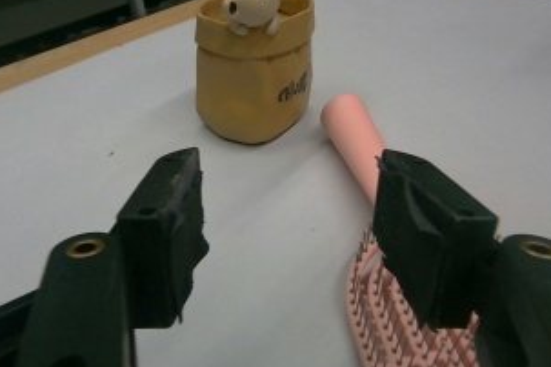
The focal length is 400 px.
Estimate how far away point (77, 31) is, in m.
1.657
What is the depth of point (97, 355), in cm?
5.3
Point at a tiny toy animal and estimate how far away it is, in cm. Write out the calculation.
Pixel: (251, 0)
Endpoints: (222, 7), (277, 7)
Size in the image = 277 − 222 = 55 px
Actual size ≈ 2.9 cm
Depth = focal length × actual size ÷ size in the image = 400 × 2.9 ÷ 55 = 21.1 cm
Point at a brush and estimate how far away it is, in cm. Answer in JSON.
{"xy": [386, 297], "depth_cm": 16.9}
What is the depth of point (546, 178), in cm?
23.3
